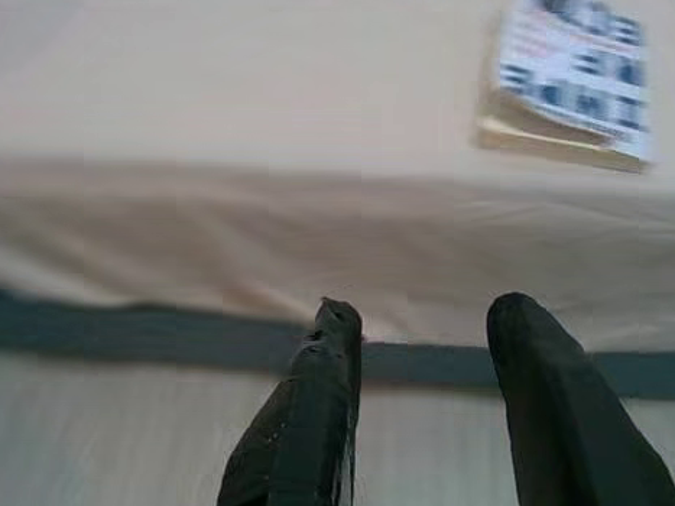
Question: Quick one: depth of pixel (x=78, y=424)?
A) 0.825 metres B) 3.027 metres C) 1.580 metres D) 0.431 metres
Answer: A)

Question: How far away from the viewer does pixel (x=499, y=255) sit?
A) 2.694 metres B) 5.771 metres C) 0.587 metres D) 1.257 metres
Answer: C)

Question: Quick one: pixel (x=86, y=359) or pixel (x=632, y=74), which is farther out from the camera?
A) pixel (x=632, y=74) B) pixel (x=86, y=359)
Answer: B)

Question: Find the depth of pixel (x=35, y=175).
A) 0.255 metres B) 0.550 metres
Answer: B)

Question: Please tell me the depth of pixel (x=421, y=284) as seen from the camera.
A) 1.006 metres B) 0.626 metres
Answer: B)

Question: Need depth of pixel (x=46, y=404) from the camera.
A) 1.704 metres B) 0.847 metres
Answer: B)

